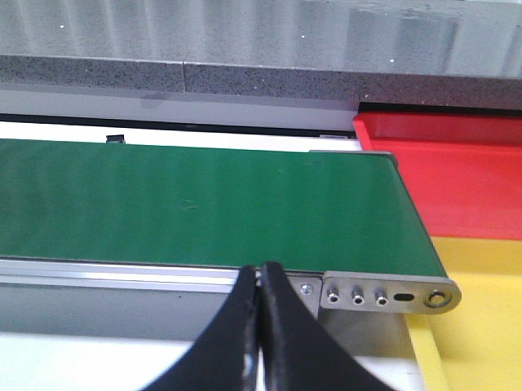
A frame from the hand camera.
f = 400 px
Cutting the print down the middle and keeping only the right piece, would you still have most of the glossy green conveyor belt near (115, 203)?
no
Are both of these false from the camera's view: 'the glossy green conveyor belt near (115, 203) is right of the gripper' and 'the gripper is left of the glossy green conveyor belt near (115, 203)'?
yes
